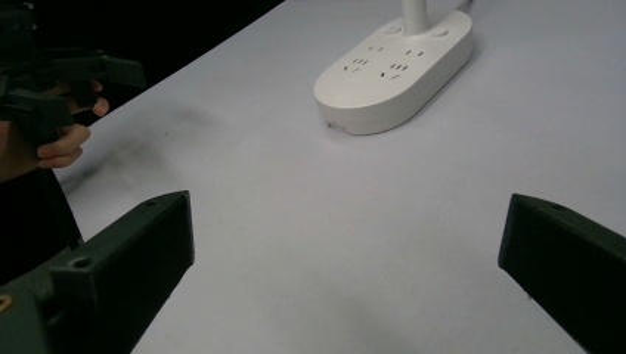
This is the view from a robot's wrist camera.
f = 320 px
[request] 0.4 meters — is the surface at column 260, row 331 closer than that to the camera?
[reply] Yes.
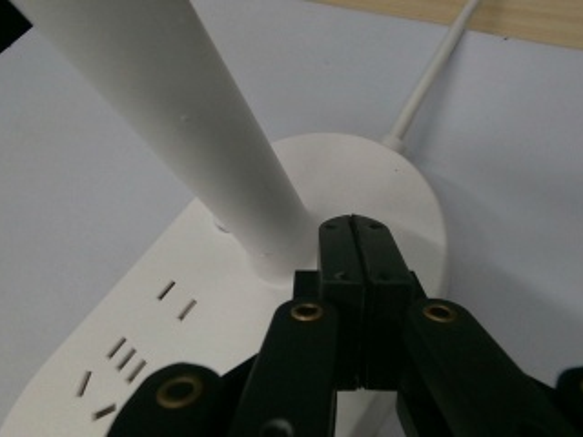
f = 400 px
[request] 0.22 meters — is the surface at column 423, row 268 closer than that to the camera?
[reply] Yes.
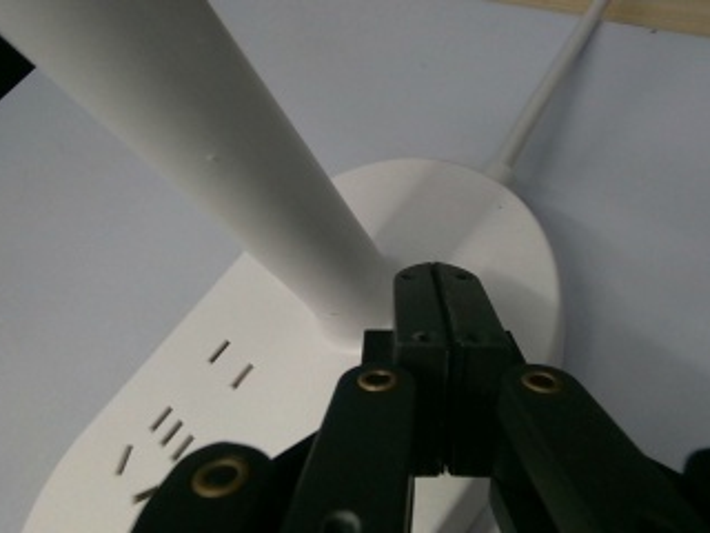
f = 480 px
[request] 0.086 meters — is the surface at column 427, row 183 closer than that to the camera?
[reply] No.
